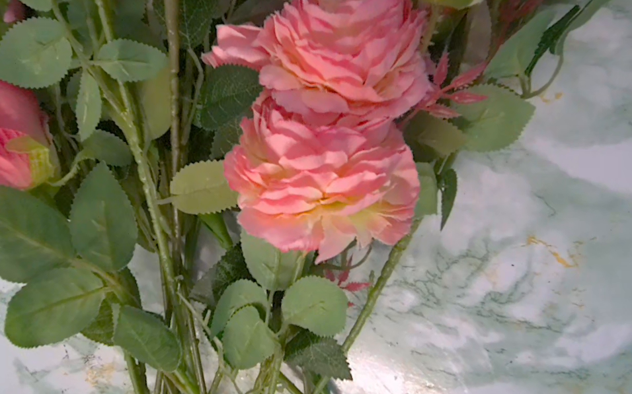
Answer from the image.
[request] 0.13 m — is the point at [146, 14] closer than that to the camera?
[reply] No
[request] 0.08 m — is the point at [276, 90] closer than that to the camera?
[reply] No
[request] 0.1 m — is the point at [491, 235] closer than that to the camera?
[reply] No
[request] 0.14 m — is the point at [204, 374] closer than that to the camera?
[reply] No
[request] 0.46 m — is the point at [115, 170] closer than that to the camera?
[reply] Yes
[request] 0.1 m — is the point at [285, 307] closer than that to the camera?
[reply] No
